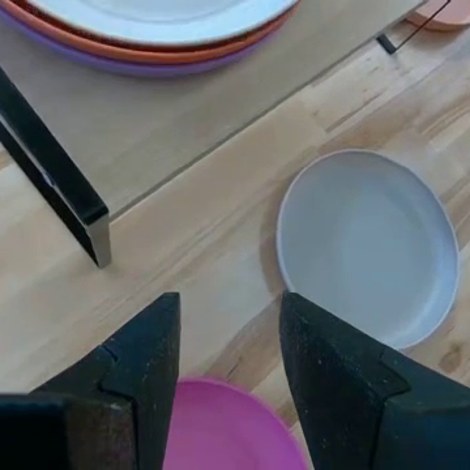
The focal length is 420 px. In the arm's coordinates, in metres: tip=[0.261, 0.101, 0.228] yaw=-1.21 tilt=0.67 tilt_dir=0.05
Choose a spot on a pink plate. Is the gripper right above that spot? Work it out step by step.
Pink plate: pixel (227, 435)
Going straight down, the gripper lands at: (142, 345)
Offset right in the image ≈ 0.068 m
Offset up in the image ≈ -0.067 m
Image right, in the arm's axes = (cos(yaw), sin(yaw)) = (cos(-1.21), sin(-1.21)) = (0.353, -0.936)
Image up, in the arm's axes = (-sin(yaw), cos(yaw)) = (0.936, 0.353)
Move = offset right × image right + offset up × image up = 0.068 × (0.353, -0.936) + (-0.067) × (0.936, 0.353) = (-0.039, -0.087) m
New position = tip + move = (0.261, 0.101) + (-0.039, -0.087) = (0.222, 0.014) m
Length of the move = √((-0.039)² + (-0.087)²) = 0.095 m
Lined up (within 0.02 m)? 0.095 ≥ 0.02, so no
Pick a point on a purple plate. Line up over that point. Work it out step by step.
Purple plate: pixel (120, 67)
Going straight down, the gripper lands at: (142, 345)
Offset right in the image ≈ -0.032 m
Offset up in the image ≈ 0.128 m
Image right, in the arm's axes = (cos(yaw), sin(yaw)) = (cos(-1.21), sin(-1.21)) = (0.353, -0.936)
Image up, in the arm's axes = (-sin(yaw), cos(yaw)) = (0.936, 0.353)
Move = offset right × image right + offset up × image up = -0.032 × (0.353, -0.936) + 0.128 × (0.936, 0.353) = (0.109, 0.075) m
New position = tip + move = (0.261, 0.101) + (0.109, 0.075) = (0.370, 0.176) m
Length of the move = √(0.109² + 0.075²) = 0.132 m
Lined up already (within 0.02 m)? 0.132 ≥ 0.02, so no
